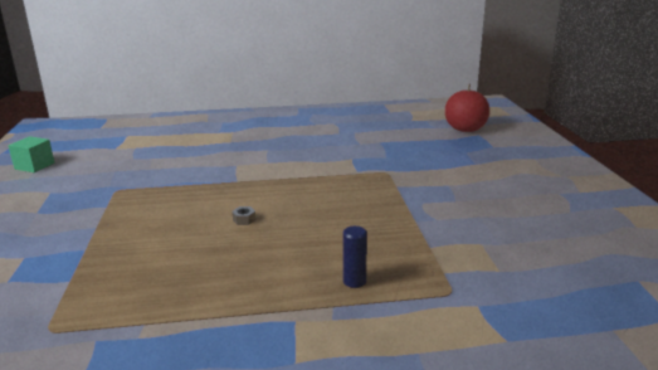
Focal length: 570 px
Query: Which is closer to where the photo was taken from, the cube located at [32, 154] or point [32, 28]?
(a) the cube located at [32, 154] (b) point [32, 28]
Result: (a) the cube located at [32, 154]
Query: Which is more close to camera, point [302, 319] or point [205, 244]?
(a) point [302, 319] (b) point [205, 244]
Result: (a) point [302, 319]
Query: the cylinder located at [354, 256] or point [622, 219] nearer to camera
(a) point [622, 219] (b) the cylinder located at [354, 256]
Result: (b) the cylinder located at [354, 256]
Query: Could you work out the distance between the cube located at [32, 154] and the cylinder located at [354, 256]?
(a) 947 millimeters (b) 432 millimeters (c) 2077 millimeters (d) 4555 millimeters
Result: (b) 432 millimeters
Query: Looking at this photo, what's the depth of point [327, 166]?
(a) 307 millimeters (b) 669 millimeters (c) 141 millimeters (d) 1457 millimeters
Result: (b) 669 millimeters
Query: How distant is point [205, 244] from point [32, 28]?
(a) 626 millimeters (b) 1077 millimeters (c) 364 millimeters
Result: (a) 626 millimeters
